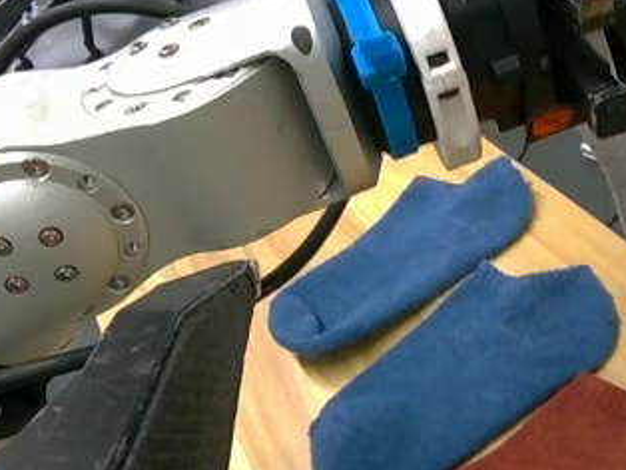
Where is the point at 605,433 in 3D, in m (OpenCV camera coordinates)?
(0.133, 0.091, 0.344)

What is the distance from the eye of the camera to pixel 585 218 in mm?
430

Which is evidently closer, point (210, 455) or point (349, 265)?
point (210, 455)

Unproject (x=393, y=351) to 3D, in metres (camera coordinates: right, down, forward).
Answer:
(0.046, 0.064, 0.432)

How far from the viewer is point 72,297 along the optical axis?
212mm

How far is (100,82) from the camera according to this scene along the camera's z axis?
203 millimetres

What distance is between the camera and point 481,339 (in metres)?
0.409

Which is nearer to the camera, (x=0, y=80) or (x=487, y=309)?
(x=0, y=80)

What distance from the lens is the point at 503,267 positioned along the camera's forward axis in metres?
0.440

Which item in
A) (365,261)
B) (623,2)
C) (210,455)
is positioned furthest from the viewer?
(365,261)

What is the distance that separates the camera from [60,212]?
195mm

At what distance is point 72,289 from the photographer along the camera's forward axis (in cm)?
21.0

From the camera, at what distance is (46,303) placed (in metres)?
0.213

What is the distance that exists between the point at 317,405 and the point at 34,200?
0.278 meters

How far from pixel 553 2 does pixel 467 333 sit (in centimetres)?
26.0

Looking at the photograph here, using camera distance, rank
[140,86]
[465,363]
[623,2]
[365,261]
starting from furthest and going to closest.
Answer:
[365,261] > [465,363] > [140,86] > [623,2]

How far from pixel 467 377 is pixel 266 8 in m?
0.259

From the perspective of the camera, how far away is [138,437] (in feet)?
0.226

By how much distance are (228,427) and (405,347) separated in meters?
0.342

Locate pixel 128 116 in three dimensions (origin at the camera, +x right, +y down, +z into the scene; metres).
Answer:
(-0.043, -0.028, 0.188)

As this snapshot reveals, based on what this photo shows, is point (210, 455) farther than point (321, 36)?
No

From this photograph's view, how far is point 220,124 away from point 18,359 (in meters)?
0.096

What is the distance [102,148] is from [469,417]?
0.258m
